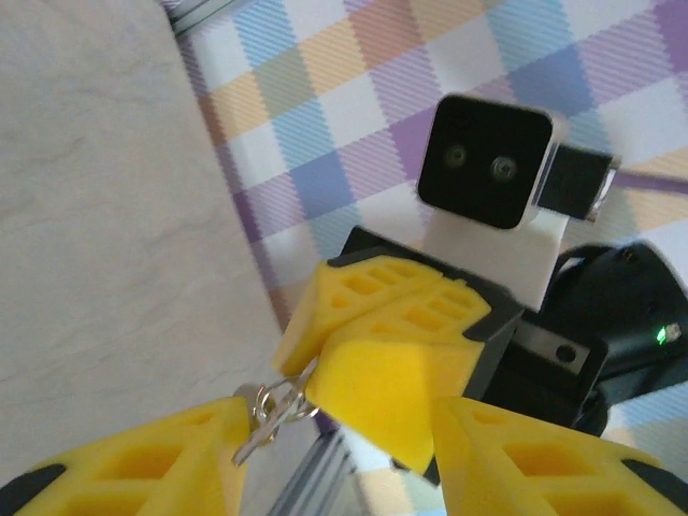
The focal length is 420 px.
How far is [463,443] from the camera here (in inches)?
2.87

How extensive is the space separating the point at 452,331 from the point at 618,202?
583 millimetres

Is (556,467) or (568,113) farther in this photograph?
(568,113)

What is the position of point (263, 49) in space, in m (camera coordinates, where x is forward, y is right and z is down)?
(0.676, -0.119, -0.338)

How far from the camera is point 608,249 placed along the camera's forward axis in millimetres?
214

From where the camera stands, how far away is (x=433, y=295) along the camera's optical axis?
4.68 inches

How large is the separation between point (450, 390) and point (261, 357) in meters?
0.52

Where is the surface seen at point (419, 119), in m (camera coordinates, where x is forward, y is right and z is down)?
(0.621, 0.121, -0.206)

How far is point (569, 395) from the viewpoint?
14.3cm

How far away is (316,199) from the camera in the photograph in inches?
26.99

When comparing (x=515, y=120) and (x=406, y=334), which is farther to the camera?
(x=515, y=120)

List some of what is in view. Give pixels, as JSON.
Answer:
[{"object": "small silvery key", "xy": [256, 429]}]

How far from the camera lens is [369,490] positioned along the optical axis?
730 mm

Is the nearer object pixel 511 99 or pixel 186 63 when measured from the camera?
pixel 511 99

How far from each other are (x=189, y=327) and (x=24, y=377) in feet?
0.60

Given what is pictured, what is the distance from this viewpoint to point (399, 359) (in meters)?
0.09

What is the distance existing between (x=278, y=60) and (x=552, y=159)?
0.62 m

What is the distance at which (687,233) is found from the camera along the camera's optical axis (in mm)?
540
